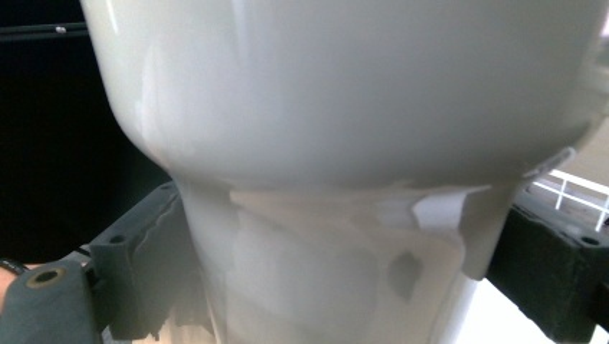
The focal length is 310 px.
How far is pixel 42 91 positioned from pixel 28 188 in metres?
0.388

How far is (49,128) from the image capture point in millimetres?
1102

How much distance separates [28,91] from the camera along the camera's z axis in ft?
3.387

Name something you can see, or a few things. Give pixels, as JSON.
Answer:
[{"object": "tumbler", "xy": [345, 108]}]

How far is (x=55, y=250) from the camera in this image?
1306mm

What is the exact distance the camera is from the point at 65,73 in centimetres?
104.2

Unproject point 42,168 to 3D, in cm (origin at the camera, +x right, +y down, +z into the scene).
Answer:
(-97.4, -1.2, 115.3)

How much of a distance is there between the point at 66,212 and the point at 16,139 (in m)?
0.332

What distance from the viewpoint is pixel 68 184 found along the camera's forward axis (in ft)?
3.966

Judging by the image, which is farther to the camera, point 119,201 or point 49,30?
point 119,201

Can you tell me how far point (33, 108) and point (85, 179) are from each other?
12.01 inches

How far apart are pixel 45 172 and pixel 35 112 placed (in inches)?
9.22

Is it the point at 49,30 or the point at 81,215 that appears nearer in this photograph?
the point at 49,30

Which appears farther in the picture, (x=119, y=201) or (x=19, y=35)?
(x=119, y=201)

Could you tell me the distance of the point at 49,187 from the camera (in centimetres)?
119.1

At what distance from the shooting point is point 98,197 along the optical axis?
126.9cm

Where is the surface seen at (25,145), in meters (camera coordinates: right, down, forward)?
(-0.988, -0.093, 1.098)

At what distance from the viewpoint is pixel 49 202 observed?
3.987 ft
